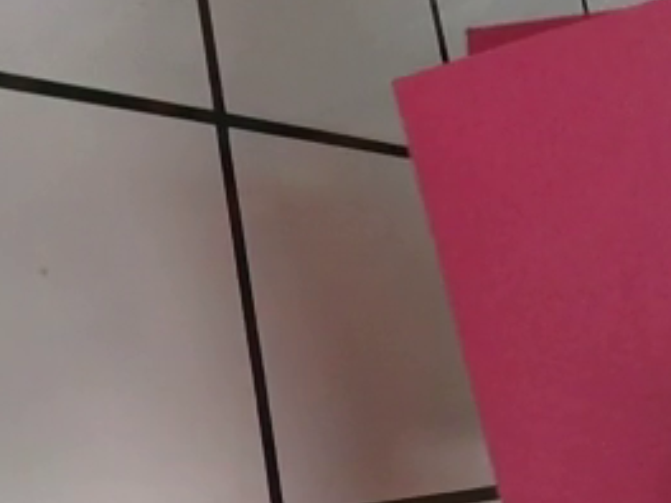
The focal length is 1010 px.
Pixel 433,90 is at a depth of 179 mm.
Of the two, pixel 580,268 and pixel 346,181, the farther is pixel 346,181.
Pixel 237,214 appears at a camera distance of 247 mm.
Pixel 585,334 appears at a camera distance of 179 mm.
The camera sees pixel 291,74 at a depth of 276 mm.
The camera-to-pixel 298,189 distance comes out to 265 mm.
